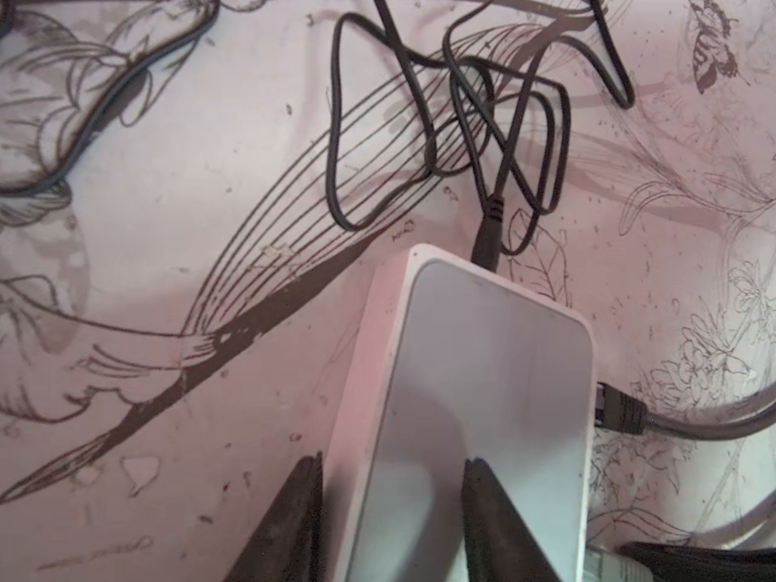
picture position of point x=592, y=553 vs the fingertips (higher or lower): lower
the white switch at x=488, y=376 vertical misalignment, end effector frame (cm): up by 2
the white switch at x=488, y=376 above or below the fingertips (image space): above
